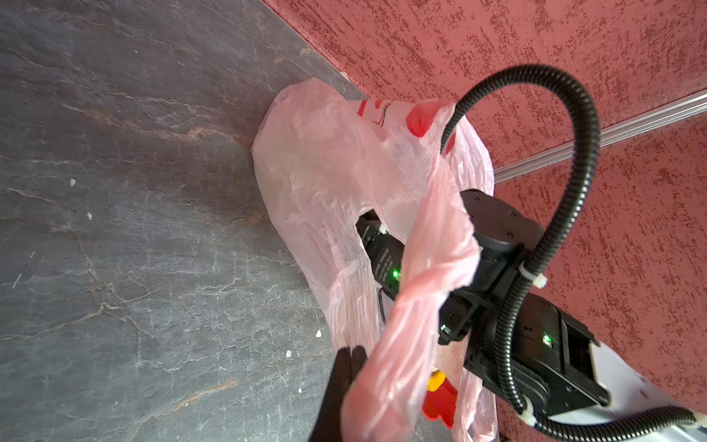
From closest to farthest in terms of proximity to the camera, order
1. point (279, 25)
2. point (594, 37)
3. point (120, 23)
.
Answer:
point (120, 23), point (279, 25), point (594, 37)

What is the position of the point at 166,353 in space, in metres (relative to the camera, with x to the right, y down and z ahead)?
(-0.168, 0.115, 0.227)

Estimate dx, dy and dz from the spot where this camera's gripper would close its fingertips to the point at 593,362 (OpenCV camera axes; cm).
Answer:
(16.8, 4.1, 7.7)

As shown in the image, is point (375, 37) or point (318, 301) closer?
point (318, 301)

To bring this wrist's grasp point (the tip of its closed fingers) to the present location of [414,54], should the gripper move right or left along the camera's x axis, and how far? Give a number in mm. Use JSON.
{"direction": "right", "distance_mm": 132}

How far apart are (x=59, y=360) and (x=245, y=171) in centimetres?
22.4

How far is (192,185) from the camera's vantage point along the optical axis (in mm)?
276

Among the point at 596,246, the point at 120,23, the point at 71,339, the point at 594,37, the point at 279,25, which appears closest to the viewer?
the point at 71,339

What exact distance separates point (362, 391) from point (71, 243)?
0.268 m

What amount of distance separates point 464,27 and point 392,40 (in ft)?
0.430

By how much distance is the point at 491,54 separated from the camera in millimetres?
504

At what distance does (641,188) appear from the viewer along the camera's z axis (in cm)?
62.9

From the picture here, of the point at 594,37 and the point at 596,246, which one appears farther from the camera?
the point at 596,246

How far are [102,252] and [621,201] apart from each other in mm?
1021

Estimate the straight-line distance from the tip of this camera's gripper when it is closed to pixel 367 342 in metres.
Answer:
0.114

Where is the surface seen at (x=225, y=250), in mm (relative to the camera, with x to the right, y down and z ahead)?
(-142, 33, 284)

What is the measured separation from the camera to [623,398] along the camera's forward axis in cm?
15.5

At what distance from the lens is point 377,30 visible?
0.474 metres

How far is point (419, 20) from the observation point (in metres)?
0.454

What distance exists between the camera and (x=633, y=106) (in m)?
0.611

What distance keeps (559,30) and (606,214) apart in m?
0.478

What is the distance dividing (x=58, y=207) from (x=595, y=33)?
2.634 ft

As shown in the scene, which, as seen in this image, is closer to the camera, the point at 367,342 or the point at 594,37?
the point at 367,342

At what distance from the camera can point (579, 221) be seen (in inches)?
27.49

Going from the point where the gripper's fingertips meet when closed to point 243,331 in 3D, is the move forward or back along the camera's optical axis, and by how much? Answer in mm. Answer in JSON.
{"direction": "forward", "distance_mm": 183}

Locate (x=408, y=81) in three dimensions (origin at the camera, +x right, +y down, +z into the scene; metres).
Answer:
(0.132, -0.293, 0.569)

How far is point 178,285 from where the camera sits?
0.246 meters
